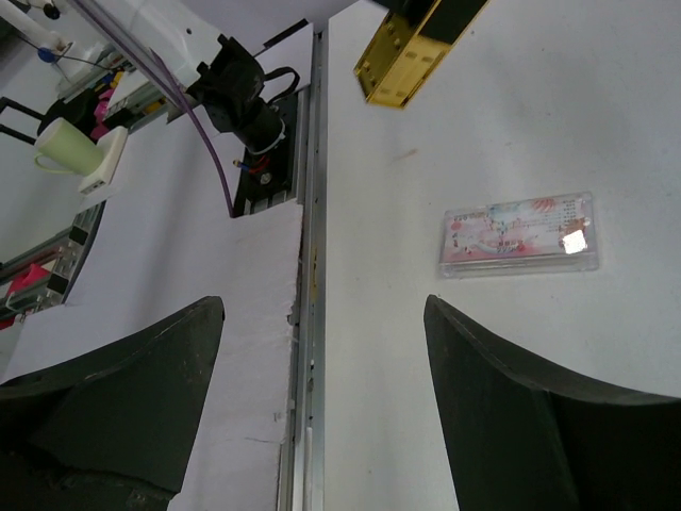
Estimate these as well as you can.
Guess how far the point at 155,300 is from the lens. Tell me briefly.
Estimated at 57.6 cm.
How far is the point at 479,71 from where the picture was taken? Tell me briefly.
The point at 479,71 sits about 46.5 cm away.
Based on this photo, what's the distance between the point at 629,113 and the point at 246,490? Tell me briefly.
That's roughly 45.6 cm.
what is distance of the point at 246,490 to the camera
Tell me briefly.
The depth is 35.6 cm.
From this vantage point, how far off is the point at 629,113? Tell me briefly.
The depth is 34.6 cm.
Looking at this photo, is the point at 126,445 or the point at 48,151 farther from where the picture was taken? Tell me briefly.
That's the point at 48,151.
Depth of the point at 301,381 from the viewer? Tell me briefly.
38.4 cm.
